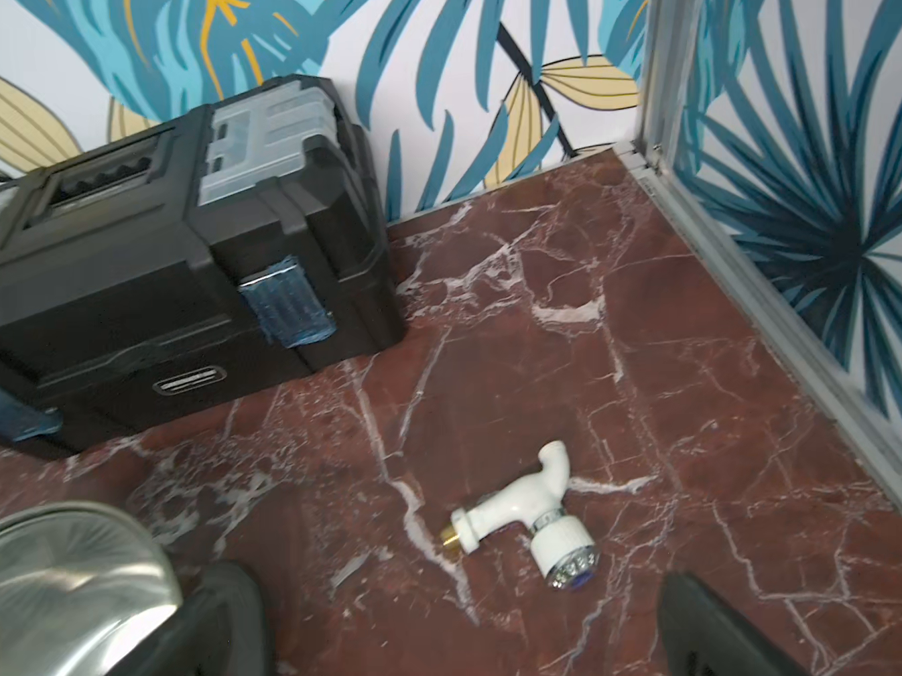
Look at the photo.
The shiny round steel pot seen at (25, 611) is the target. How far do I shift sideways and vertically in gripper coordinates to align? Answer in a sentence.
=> The gripper should go 28.9 cm to the left and 20.9 cm down.
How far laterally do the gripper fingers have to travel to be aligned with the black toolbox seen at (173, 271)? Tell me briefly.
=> 18.9 cm to the left, approximately.
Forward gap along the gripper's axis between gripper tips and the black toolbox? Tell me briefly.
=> 23.7 cm along the approach axis.
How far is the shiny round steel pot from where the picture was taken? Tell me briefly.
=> Close to 31.2 cm.
